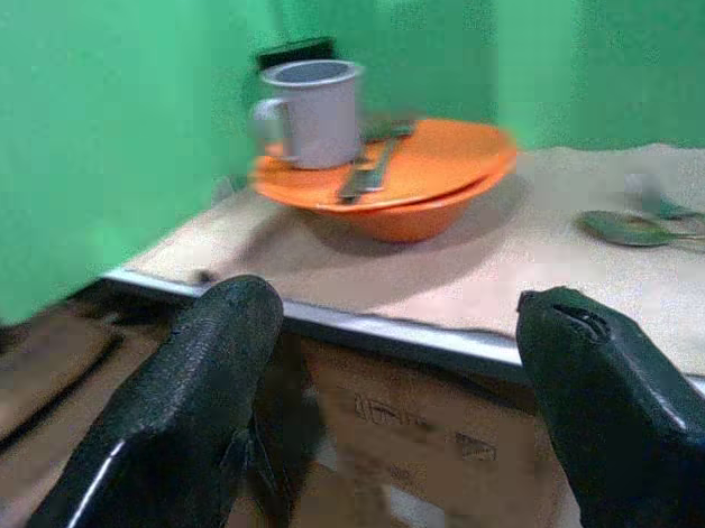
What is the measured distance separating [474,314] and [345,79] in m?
0.212

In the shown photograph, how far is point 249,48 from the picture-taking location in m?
0.533

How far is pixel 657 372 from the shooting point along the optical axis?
0.063 m

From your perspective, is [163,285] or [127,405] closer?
[127,405]

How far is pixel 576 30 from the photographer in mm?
425

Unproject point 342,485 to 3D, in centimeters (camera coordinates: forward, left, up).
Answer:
(88.2, 1.8, -43.0)

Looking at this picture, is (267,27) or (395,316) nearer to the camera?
(395,316)

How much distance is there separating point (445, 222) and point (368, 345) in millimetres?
121

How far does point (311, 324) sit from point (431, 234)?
0.127 meters

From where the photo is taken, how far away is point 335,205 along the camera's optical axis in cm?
31.2

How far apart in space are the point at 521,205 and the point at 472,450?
0.293 m

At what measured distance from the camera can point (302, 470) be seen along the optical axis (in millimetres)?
921

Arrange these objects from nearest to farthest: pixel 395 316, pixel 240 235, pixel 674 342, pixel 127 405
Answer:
1. pixel 127 405
2. pixel 674 342
3. pixel 395 316
4. pixel 240 235

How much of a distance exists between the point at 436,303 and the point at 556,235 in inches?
4.72

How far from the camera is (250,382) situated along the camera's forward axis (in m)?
0.084

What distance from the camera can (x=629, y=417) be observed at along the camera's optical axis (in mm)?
62

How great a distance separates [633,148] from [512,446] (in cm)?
33.4

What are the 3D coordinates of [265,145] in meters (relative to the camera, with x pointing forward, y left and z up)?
(0.412, 0.078, 0.107)

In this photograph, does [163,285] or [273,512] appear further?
[273,512]

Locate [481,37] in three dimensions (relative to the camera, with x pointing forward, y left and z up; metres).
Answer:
(0.464, -0.132, 0.233)

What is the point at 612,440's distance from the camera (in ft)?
0.214

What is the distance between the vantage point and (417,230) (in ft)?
1.183

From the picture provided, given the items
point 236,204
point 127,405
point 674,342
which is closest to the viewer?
point 127,405
